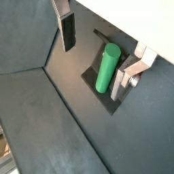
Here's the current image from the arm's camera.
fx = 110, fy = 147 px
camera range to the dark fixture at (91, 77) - 0.307 m.
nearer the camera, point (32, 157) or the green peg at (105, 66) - The green peg at (105, 66).
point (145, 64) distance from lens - 0.092 m.
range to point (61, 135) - 0.353 m.
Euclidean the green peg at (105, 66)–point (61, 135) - 0.234 m.
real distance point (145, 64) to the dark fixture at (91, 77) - 0.218 m.
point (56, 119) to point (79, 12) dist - 0.277 m.
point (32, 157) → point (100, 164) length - 0.214 m.
